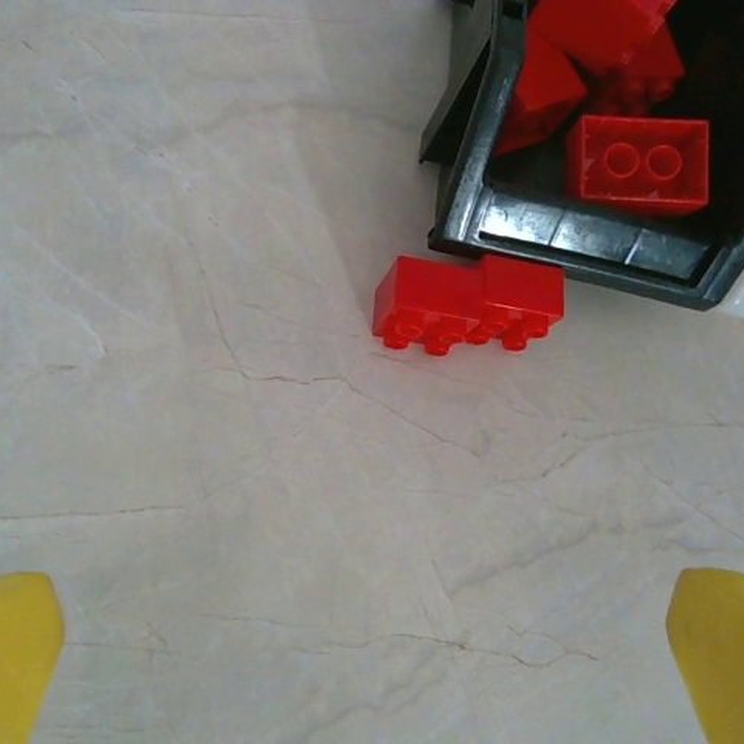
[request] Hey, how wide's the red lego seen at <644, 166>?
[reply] Roughly 0.035m.
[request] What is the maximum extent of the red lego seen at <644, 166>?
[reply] Roughly 0.051m.
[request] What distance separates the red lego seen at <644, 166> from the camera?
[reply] Roughly 0.224m.
